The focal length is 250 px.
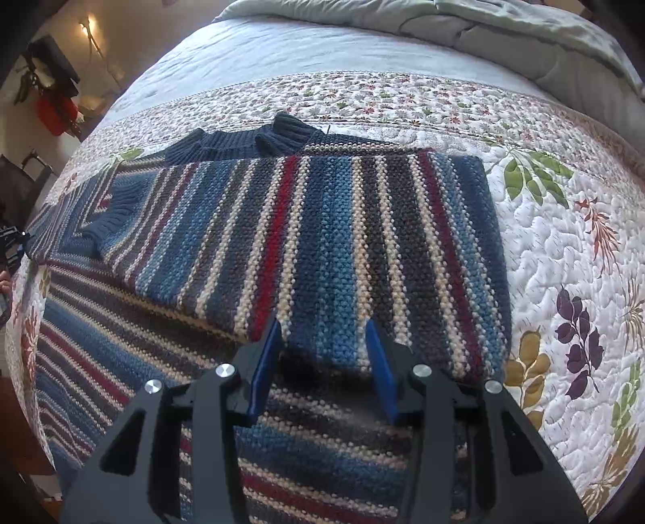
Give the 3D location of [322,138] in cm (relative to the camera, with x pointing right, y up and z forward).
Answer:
(-0.2, 12.0, 21.3)

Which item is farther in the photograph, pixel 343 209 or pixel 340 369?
pixel 343 209

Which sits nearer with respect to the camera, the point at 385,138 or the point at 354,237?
the point at 354,237

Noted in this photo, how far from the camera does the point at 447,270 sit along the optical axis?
129 mm

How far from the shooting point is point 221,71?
1.330 feet

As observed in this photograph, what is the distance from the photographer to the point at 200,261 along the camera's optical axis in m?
0.159

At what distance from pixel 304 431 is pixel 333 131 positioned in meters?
0.261

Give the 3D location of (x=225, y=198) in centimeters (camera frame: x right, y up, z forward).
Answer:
(-8.1, 5.5, 18.6)

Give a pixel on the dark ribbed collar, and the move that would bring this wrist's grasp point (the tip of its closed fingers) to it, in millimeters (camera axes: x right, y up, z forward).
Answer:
(250, 141), offset (-80, 167, 101)

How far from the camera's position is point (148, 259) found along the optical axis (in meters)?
0.167

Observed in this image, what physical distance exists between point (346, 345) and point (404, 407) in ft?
0.184

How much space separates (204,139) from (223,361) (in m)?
0.254

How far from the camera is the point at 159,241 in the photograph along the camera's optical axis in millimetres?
176

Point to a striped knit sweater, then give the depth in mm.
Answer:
(322, 242), 152 mm

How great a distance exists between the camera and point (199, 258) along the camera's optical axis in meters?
0.160

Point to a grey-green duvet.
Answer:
(504, 32)

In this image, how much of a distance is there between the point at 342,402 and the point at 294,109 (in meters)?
0.308

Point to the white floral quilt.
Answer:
(564, 262)

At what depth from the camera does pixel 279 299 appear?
13.7 centimetres

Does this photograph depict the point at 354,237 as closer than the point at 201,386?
No

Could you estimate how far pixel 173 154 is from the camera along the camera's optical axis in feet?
0.809
